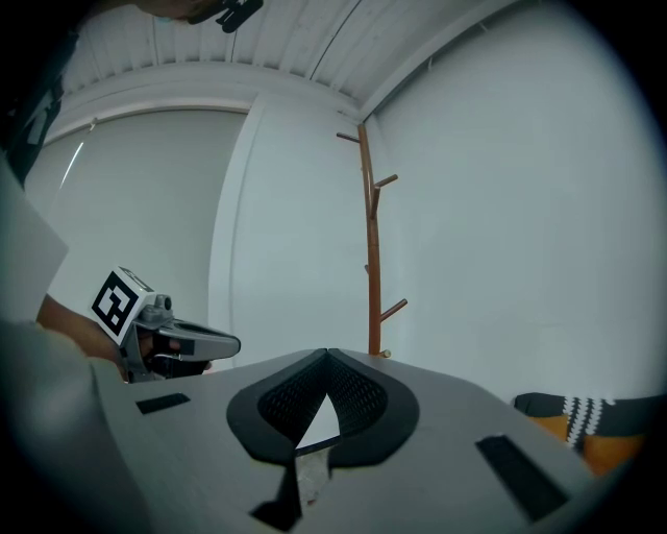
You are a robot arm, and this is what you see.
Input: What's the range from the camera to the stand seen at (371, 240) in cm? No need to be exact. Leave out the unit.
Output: 41
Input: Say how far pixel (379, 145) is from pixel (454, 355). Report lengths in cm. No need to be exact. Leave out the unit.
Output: 144
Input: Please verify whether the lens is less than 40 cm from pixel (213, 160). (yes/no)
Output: No.
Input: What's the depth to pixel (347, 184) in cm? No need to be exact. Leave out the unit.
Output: 95
